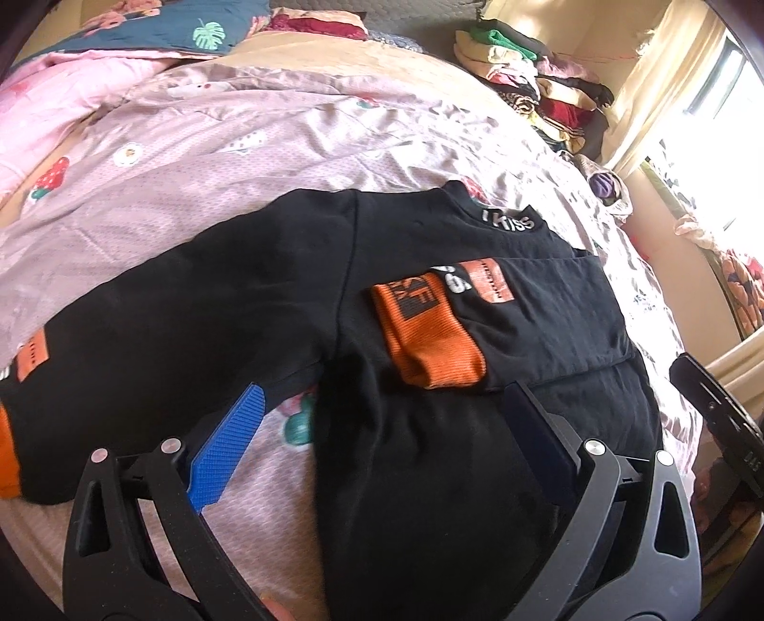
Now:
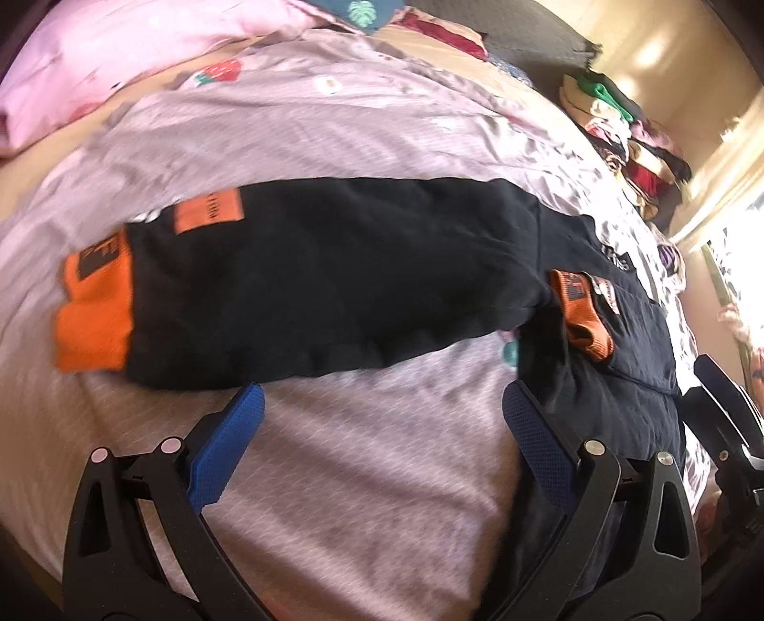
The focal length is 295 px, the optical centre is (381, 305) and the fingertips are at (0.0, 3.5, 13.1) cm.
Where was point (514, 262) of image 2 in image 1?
[283, 312]
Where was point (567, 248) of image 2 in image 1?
[413, 239]
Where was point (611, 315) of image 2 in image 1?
[491, 311]
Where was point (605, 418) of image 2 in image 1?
[480, 465]
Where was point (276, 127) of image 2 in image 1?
[69, 241]
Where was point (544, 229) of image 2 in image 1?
[367, 231]
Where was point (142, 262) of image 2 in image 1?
[10, 414]
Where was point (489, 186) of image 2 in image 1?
[265, 212]
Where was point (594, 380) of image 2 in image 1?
[458, 417]
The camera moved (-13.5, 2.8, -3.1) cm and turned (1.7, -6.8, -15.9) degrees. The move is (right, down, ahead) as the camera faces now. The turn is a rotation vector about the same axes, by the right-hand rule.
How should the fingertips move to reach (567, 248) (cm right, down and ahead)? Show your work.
Match in image 1: (413, 239)
Lens distortion: too large to triangulate
Depth by eye ≈ 26.9 cm
Right of the camera ≈ 20.2 cm
Down from the camera ≈ -6.2 cm
From the fingertips = (right, down, depth) − fingertips = (20.2, -6.2, 26.9) − (0.0, 3.5, 13.1) = (20.2, -9.7, 13.8) cm
Is that point where the fingertips would close? no
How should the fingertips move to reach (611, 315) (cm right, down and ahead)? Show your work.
Match in image 1: (491, 311)
Lens distortion: too large to triangulate
Depth by eye ≈ 23.8 cm
Right of the camera ≈ 24.0 cm
Down from the camera ≈ 1.1 cm
From the fingertips = (right, down, depth) − fingertips = (24.0, 1.1, 23.8) − (0.0, 3.5, 13.1) = (24.0, -2.4, 10.7) cm
Is that point where the fingertips would close? no
